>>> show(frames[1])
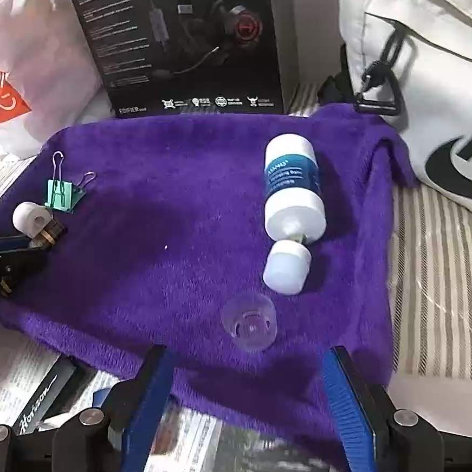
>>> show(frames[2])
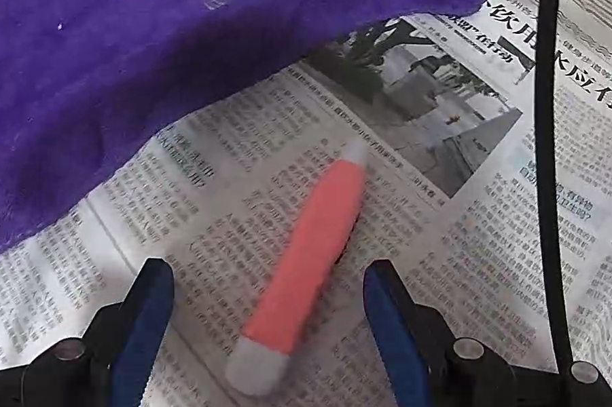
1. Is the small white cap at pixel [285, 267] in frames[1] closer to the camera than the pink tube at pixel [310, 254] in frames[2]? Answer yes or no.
no
